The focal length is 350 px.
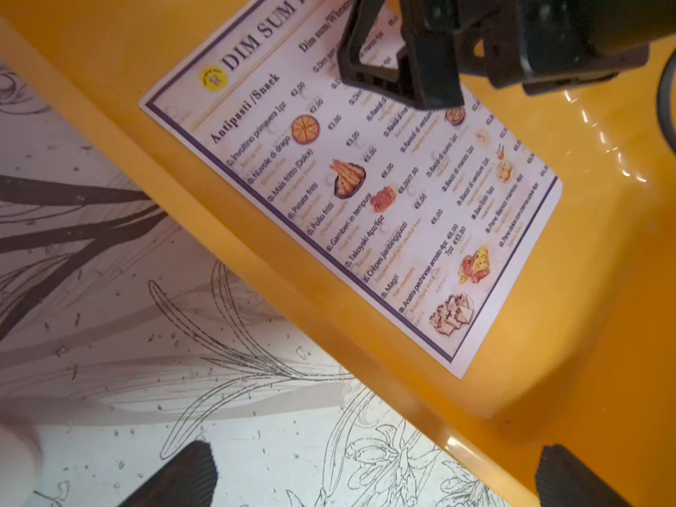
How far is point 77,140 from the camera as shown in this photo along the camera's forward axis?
17.6 cm

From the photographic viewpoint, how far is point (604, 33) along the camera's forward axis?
0.325 feet

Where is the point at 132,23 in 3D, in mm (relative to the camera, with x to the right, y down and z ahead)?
(-94, -100, 181)

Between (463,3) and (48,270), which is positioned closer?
(463,3)

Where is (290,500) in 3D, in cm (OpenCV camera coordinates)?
(-2.1, 11.0, 16.8)

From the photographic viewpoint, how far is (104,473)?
15.7 centimetres

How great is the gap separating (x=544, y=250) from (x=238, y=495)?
0.213 meters

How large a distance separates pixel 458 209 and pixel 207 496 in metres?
0.174

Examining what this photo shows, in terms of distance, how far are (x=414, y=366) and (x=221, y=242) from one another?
12.3 cm

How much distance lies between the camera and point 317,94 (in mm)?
198

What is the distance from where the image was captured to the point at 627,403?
0.574ft

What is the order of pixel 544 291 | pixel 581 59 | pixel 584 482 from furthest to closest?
pixel 544 291 > pixel 581 59 > pixel 584 482

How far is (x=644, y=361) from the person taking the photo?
182 mm

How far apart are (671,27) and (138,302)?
8.34 inches

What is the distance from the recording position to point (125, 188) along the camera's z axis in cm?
17.6

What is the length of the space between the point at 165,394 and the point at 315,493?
8.2 cm

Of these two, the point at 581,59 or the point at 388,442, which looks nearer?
the point at 581,59

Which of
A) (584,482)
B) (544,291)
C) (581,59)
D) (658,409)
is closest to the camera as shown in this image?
(584,482)

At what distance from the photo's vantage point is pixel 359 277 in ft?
0.618

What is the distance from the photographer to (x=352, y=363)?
11.5 cm

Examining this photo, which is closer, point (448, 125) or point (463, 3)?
point (463, 3)

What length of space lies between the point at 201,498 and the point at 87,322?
10.6 centimetres

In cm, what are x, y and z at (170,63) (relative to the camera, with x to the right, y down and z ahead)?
(-7.9, -8.5, 18.4)
